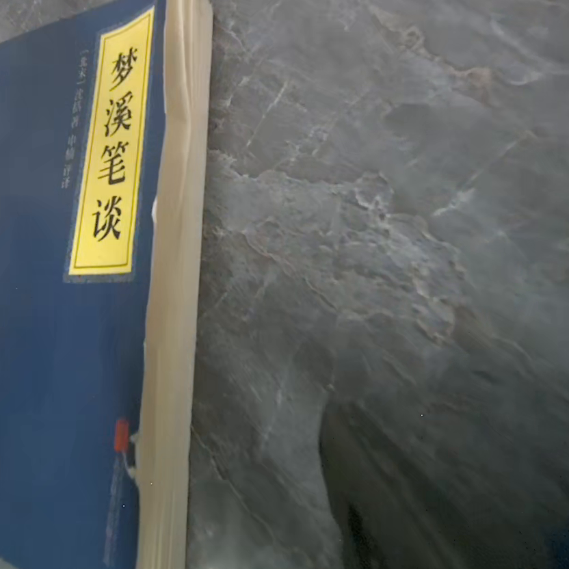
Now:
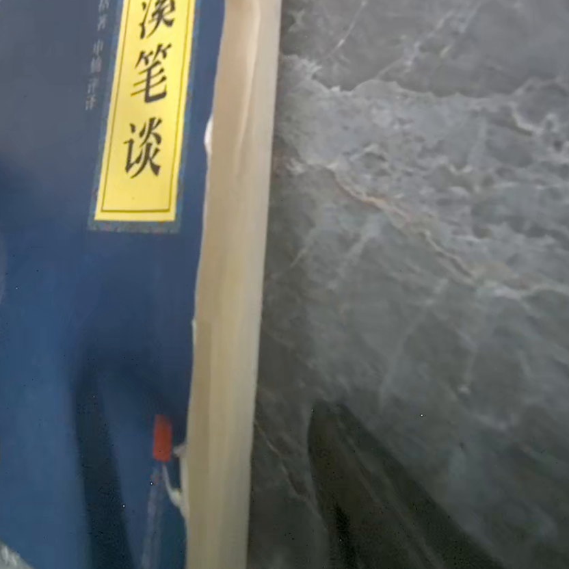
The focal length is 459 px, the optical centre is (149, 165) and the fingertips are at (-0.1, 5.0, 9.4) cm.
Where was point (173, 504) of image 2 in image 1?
[129, 479]
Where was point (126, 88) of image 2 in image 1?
[94, 173]
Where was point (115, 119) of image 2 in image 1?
[86, 196]
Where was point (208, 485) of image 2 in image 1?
[155, 465]
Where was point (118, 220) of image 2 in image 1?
[88, 274]
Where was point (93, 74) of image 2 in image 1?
[68, 161]
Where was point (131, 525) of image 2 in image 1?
[97, 507]
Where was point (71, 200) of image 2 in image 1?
[49, 259]
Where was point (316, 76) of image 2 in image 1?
[232, 166]
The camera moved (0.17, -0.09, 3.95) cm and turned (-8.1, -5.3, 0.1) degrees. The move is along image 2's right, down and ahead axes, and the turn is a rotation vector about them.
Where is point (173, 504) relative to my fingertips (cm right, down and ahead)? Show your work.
In image 1: (129, 479)
Lens distortion: small
Corrected for the turn = (129, 479) rotated by (8.1, 5.3, -0.1) degrees = (172, 392)
Disparity in y = 392 - 504 = -112 px
Pixels from centre = 392 - 165 = 227 px
Depth = (focal length * move down - pixels from centre * move ahead) / disparity = (459 * (-0.09) - 227 * 3.95) / (-112) = (-41.31 - 896.65) / (-112) = -937.96 / (-112) = 8.4 cm
Right of the camera ≈ 0.4 cm
Down from the camera ≈ 5.8 cm
Offset = (right, down, depth) - fingertips = (0.4, 5.8, 8.4) - (-0.1, 5.0, 9.4) = (0.5, 0.8, -1.0) cm
Would the fingertips close on that exact spot? yes
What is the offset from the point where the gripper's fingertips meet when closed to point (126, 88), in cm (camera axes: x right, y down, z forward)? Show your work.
In image 1: (94, 173)
Lens distortion: small, but non-square pixels can throw off triangulation
Depth ≈ 12.5 cm
Right of the camera = (x - centre x) * depth / focal length = (126 - 149) * 12.5 / 459 = -0.6 cm
Down from the camera = (y - centre y) * depth / focal length = (88 - 165) * 12.5 / 459 = -2.1 cm
Offset = (right, down, depth) - fingertips = (-0.6, -2.1, 12.5) - (-0.1, 5.0, 9.4) = (-0.5, -7.1, 3.1) cm
Would the fingertips close on that exact spot? no
